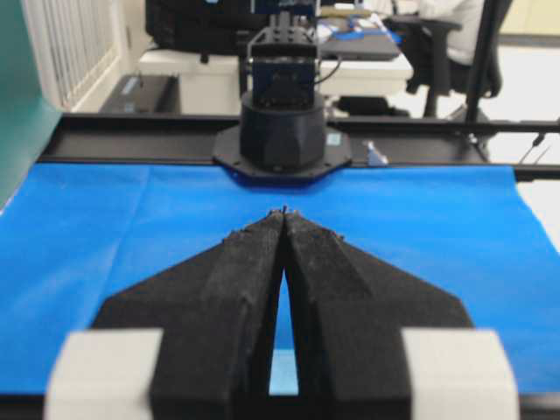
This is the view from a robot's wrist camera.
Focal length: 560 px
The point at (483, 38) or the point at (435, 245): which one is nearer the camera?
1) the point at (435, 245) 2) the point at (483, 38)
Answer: 1
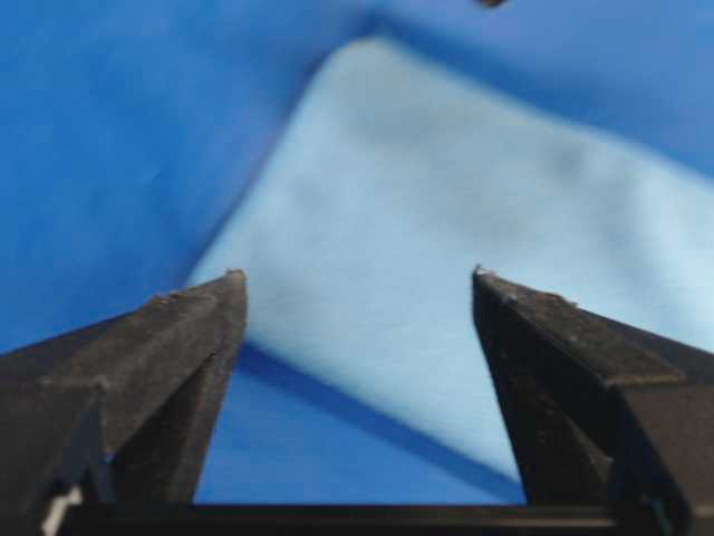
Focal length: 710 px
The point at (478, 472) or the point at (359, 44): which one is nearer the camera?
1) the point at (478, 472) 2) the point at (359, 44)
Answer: 1
